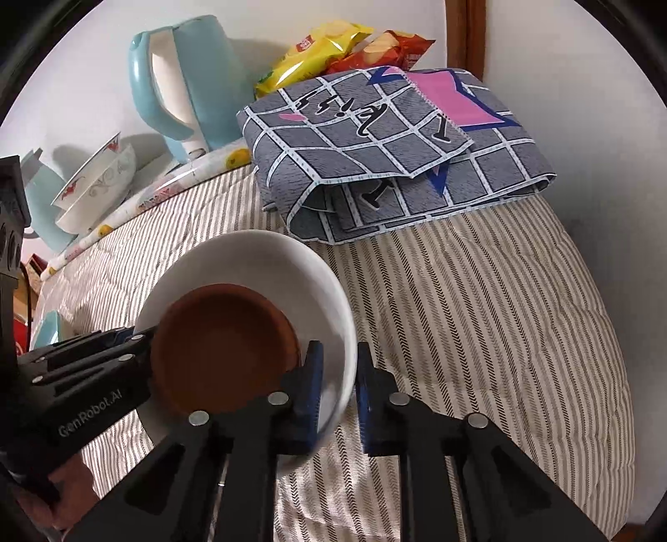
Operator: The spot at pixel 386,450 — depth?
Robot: 65 millimeters
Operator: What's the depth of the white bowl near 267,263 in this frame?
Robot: 130 millimeters
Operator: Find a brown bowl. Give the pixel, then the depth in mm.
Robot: 221,350, 118 millimeters
